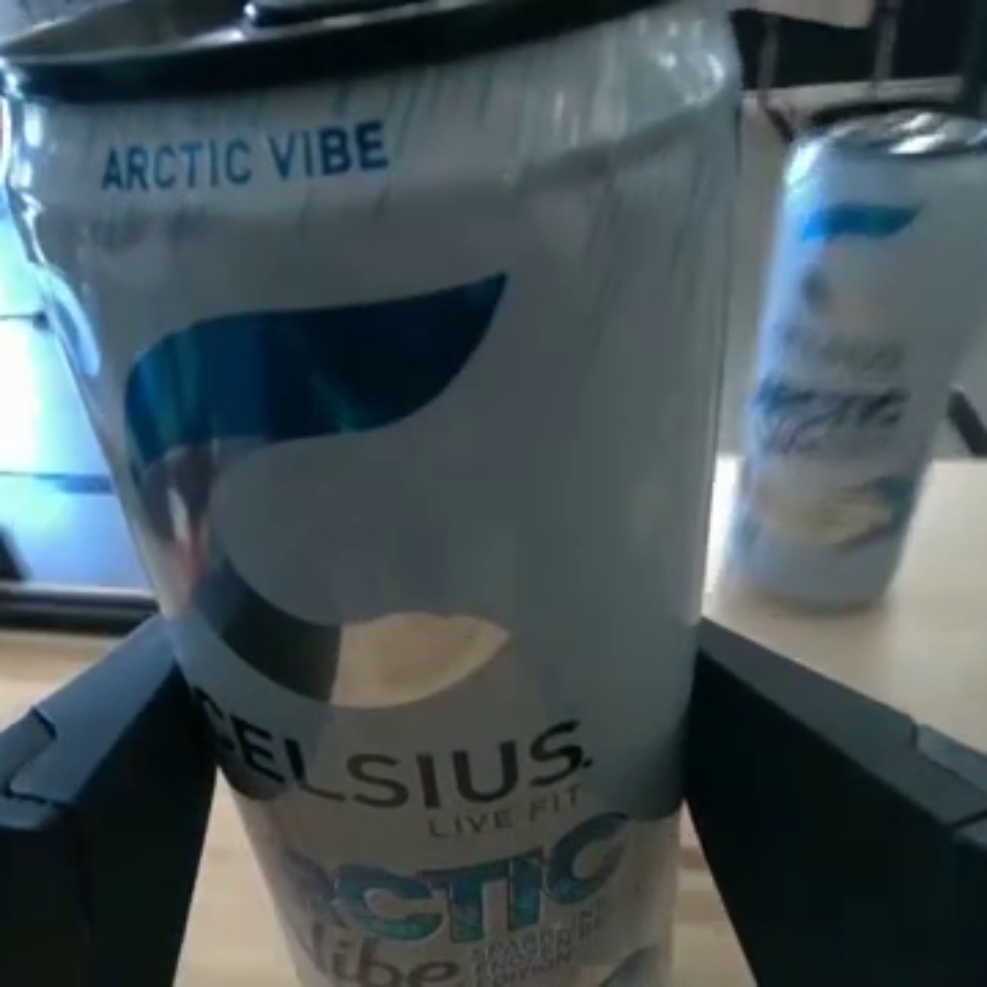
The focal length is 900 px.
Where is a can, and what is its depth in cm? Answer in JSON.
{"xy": [900, 176], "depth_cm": 23.2}
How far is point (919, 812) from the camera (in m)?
0.063
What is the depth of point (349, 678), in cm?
7.4
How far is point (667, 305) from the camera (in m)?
0.065
